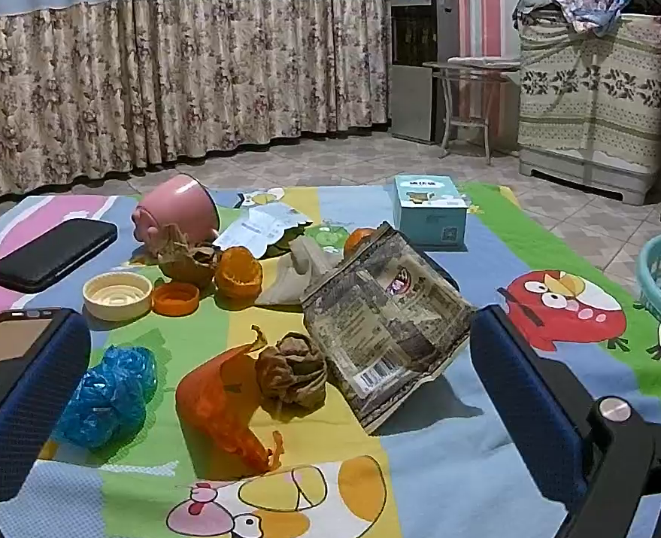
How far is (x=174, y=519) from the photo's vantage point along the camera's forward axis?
0.625 feet

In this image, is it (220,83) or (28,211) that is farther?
(220,83)

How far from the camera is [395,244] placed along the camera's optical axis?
333mm

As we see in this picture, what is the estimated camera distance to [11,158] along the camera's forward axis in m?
1.87

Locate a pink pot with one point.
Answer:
[178,214]

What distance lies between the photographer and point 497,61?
7.987 feet

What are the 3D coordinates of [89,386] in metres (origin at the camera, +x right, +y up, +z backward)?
(-0.134, -0.073, -0.236)

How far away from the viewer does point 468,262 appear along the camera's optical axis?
450 millimetres

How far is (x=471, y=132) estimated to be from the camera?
8.973 feet

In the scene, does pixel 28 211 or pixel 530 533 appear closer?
pixel 530 533

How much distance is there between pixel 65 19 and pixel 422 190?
2.16 m

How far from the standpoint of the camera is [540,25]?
1.87 m

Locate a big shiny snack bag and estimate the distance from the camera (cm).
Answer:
(387,315), 30.2 cm

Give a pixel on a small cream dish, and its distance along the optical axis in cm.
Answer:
[118,295], 37.5 cm

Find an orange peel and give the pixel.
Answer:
[219, 404]

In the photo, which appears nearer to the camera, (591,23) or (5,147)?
(591,23)

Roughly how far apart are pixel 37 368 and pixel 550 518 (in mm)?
234

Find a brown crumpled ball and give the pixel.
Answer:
(293, 368)

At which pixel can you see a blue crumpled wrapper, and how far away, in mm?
(110, 390), 239 mm

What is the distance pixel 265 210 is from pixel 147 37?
209.5 centimetres

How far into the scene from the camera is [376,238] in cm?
34.6

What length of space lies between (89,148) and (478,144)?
2.27m

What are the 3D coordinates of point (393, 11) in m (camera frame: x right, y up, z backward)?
(0.462, 1.683, -2.742)
